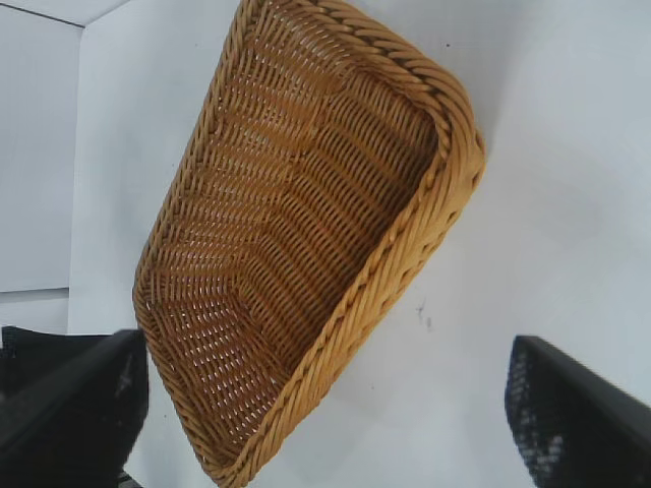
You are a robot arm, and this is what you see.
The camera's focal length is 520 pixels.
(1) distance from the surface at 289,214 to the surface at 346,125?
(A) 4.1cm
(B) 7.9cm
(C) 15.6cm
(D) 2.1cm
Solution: B
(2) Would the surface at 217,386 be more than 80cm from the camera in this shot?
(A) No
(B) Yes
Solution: A
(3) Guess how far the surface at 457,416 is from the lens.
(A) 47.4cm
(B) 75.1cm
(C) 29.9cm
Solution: C
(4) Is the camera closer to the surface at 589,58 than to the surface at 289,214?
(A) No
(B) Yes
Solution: B
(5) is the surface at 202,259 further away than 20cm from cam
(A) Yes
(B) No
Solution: A
